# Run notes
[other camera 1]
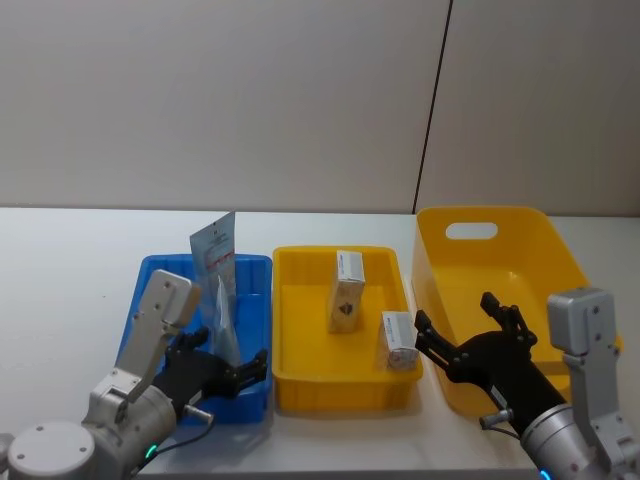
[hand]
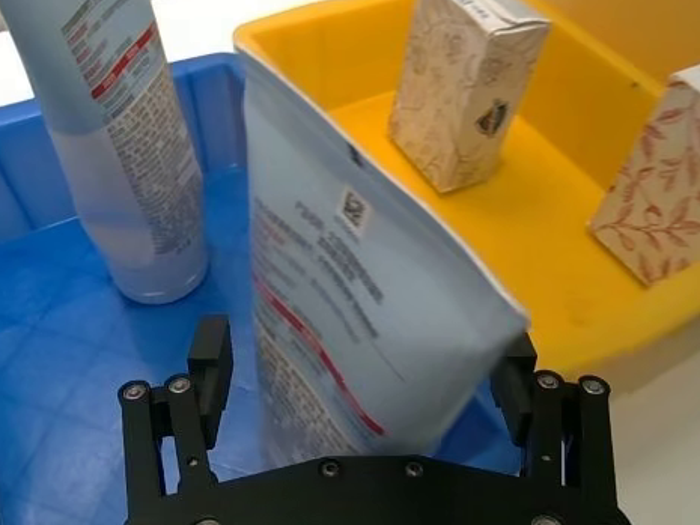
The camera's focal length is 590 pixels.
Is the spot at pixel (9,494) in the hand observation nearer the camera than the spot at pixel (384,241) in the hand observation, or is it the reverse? The spot at pixel (384,241) in the hand observation is the nearer one.
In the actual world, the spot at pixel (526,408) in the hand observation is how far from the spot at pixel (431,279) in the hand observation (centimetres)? About 7.2 cm.
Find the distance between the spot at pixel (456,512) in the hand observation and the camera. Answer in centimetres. Somewhere near 11.0 cm.
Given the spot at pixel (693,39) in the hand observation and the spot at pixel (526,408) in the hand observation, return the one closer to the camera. The spot at pixel (526,408) in the hand observation is nearer.
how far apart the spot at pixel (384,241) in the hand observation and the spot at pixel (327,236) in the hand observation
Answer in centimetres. Somewhere around 1.5 cm.
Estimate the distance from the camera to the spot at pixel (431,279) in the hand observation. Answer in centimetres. Maybe 8.9 cm.
